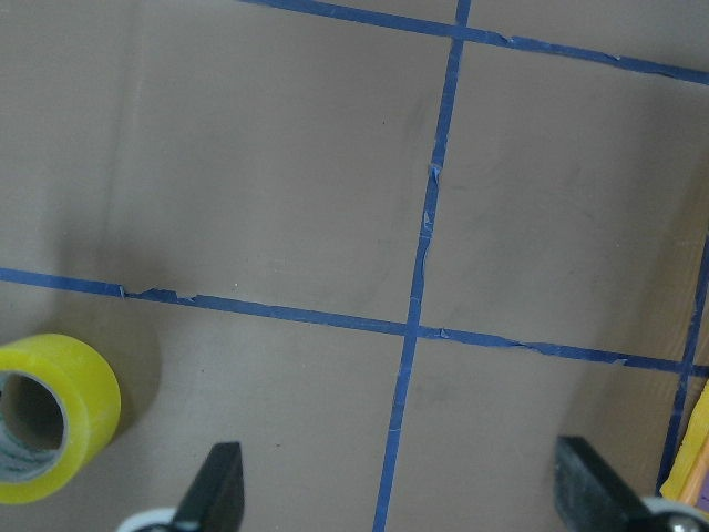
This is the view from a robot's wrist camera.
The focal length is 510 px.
- estimated depth of the surface at (84, 426) (m): 0.35
- distance camera to the surface at (523, 113) (m): 0.41
- the surface at (605, 510) or the surface at (278, 104) nearer camera: surface at (605, 510)
- the surface at (45, 344) observed depth (m): 0.38
